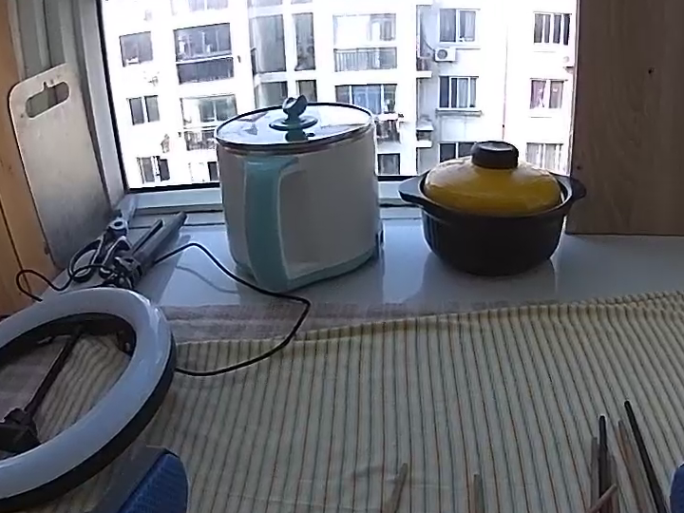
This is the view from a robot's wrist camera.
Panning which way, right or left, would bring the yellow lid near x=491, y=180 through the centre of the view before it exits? right
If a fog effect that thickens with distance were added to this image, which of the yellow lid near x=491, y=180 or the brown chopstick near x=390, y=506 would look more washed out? the yellow lid
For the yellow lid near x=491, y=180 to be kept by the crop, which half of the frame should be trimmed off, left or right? left
